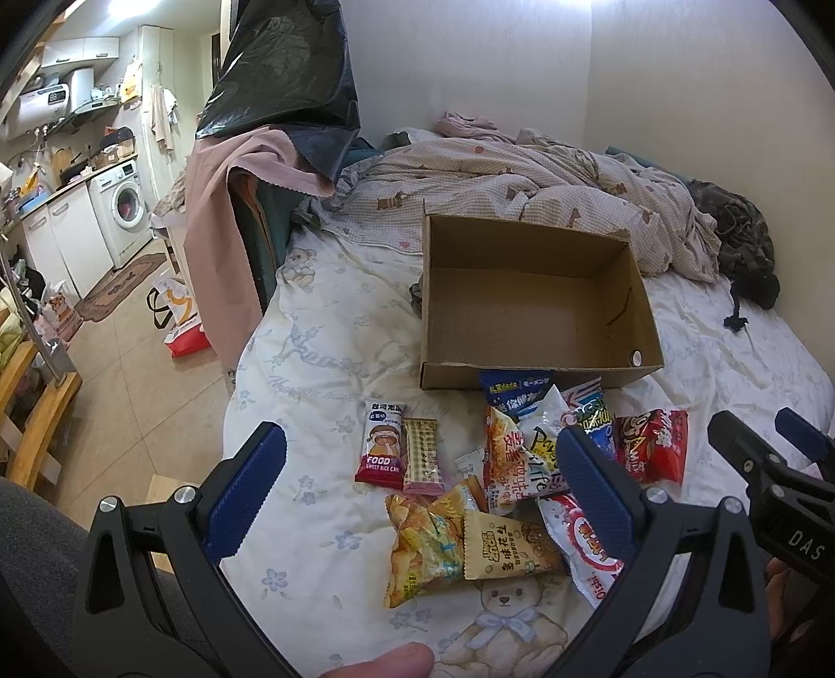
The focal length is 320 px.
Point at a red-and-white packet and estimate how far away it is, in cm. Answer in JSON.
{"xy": [381, 464], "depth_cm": 27.5}
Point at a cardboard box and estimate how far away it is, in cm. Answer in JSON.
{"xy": [514, 295], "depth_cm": 43.2}
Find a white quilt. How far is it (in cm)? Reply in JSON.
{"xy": [337, 337], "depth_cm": 43.0}
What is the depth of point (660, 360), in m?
0.297
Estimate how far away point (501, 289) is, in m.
0.434
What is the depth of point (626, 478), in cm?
6.9
